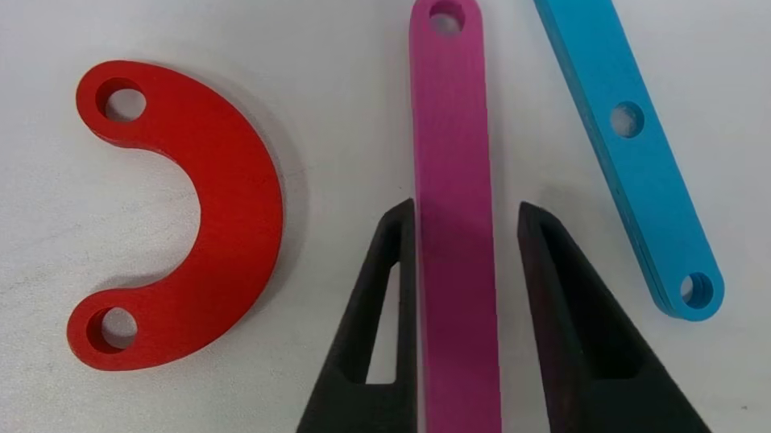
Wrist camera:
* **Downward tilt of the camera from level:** 82°
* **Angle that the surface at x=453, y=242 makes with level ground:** 1°
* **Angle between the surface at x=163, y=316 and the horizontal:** 2°
